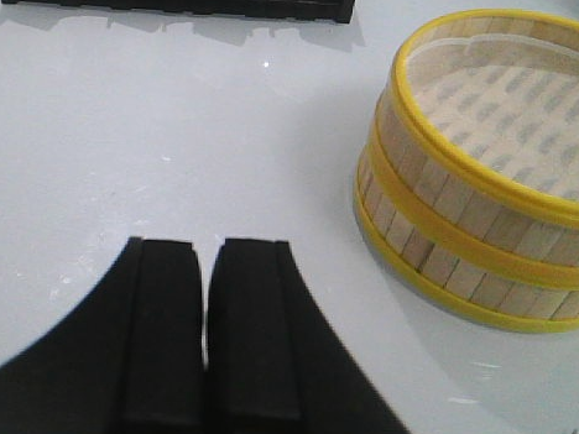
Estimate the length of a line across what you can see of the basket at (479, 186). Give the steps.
Actual size ≈ 23.9 cm
Opposite edges: (477, 10), (477, 320)
Apparent size = 320 - 10 = 310 px
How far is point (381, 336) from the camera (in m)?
0.423
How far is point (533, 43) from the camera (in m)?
0.502
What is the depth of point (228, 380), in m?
0.079
